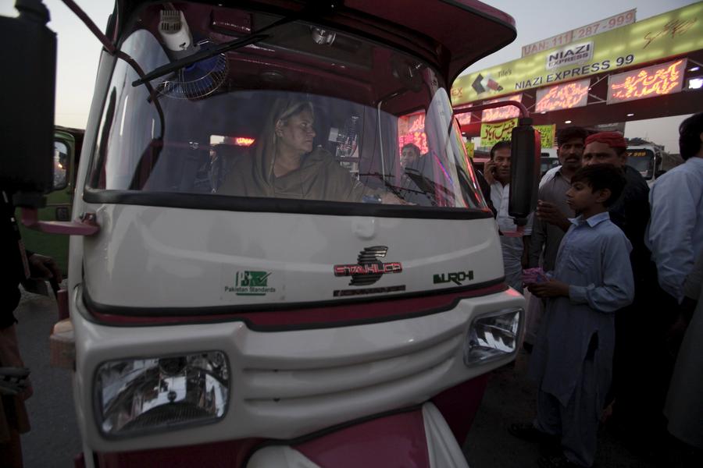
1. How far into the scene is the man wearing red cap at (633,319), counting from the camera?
About 86.8 in from the camera.
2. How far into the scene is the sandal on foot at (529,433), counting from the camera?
About 82.9 in from the camera.
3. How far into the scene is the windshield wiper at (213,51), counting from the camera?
About 48.7 in from the camera.
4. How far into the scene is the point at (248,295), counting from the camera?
About 40.9 in from the camera.
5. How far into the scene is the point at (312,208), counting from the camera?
About 44.0 in from the camera.
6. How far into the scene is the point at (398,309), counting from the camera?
About 46.3 in from the camera.
